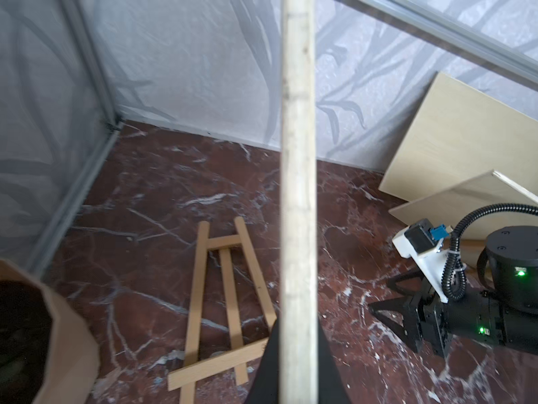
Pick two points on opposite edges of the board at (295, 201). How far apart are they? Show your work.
Real span ~ 1.0 cm
Edges: (280, 201), (316, 202)
Span in the image = sqrt((316 - 280)**2 + (202 - 201)**2) = 36 px
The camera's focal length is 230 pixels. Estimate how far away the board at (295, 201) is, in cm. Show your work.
Distance from the camera = focal length * real span / span in the image = 230 * 1.0 / 36 = 6.4 cm
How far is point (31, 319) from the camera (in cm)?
24.8
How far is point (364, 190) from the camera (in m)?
0.698
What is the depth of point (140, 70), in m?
0.503
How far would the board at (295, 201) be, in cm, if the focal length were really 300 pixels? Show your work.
Distance from the camera = focal length * real span / span in the image = 300 * 1.0 / 36 = 8.3 cm
